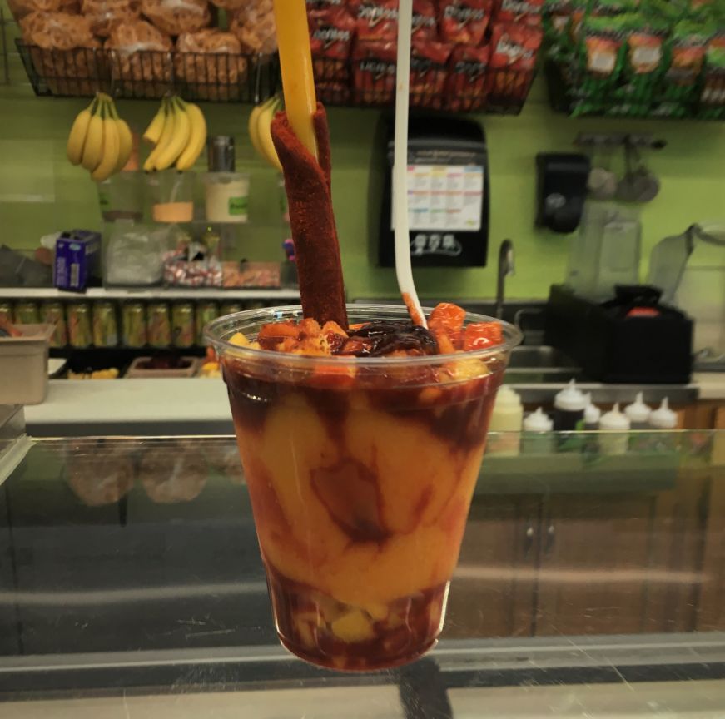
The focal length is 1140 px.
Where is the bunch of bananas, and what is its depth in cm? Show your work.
Pixel: (100, 139)
Edge pixels: (100, 92), (100, 181)
Size in the image = 181 − 92 = 89 px
Actual size ≈ 20.2 cm
Distance from the camera = focal length × actual size / size in the image = 1140 × 20.2 / 89 = 258.7 cm
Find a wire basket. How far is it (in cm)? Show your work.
Pixel: (151, 72)
Edge pixels: (26, 67), (278, 80)
Size in the image = √((278 − 26)² + (80 − 67)²) = 252 px
Actual size ≈ 57.0 cm
Distance from the camera = focal length × actual size / size in the image = 1140 × 57.0 / 252 = 257.9 cm
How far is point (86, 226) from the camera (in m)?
2.834
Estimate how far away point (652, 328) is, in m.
2.415
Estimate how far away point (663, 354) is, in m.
2.442
